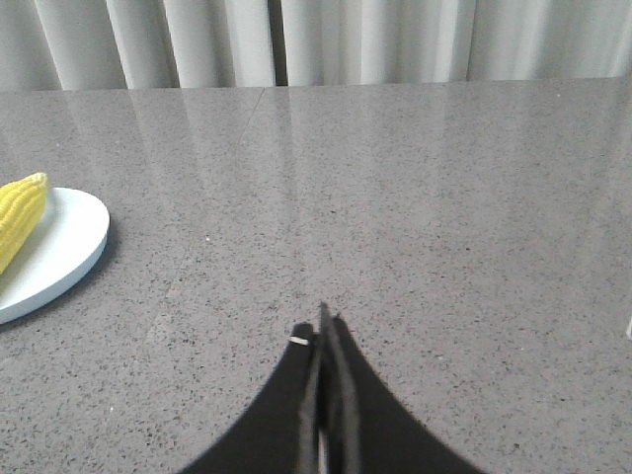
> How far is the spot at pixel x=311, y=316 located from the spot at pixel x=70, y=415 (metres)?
Looks like 0.159 meters.
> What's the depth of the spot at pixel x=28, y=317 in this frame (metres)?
0.359 meters or so.
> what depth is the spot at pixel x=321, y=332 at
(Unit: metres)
It's roughly 0.110 meters from the lens.
